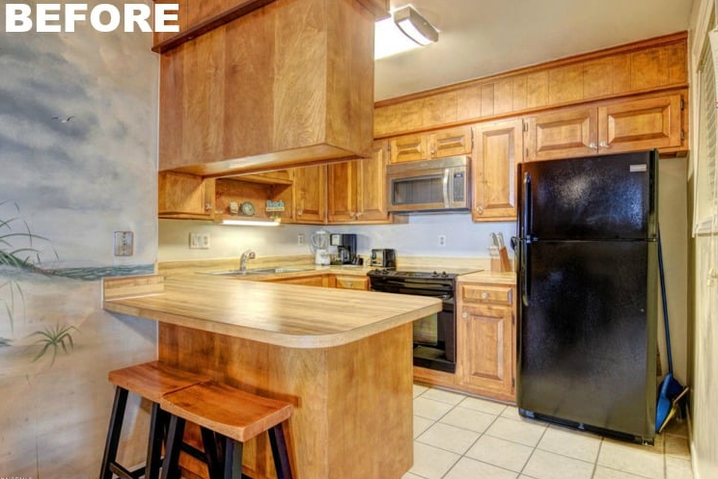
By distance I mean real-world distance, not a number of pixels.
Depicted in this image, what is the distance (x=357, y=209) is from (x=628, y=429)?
8.47ft

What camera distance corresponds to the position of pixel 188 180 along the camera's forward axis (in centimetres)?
230

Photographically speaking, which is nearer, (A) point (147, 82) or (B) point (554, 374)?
(A) point (147, 82)

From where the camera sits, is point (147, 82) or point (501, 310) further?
point (501, 310)

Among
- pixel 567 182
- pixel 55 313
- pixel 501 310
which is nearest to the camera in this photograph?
pixel 55 313

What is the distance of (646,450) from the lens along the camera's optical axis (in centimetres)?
215

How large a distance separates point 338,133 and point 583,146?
2.05m

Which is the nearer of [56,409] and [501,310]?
[56,409]

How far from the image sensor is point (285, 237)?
3963 mm

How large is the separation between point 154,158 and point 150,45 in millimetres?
541

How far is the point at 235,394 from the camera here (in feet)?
4.72

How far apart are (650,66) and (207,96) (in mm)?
2659

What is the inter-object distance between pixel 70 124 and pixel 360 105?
48.1 inches

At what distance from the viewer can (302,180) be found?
3.75 meters

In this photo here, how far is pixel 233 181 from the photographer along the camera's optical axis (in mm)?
3420

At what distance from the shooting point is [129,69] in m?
1.88

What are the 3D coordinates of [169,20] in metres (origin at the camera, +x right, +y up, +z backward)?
(-0.90, 1.05, -1.92)

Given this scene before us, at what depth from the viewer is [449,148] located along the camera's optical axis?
3262 mm

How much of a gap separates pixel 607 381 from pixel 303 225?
2.92m

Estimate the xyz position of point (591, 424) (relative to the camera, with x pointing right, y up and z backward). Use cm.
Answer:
(137, -109, -231)

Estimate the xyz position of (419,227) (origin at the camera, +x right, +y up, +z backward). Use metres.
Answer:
(0.57, 0.11, -3.74)

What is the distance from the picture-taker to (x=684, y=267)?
2.65 m

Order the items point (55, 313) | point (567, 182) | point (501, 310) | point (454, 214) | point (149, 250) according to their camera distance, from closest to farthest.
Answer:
point (55, 313), point (149, 250), point (567, 182), point (501, 310), point (454, 214)
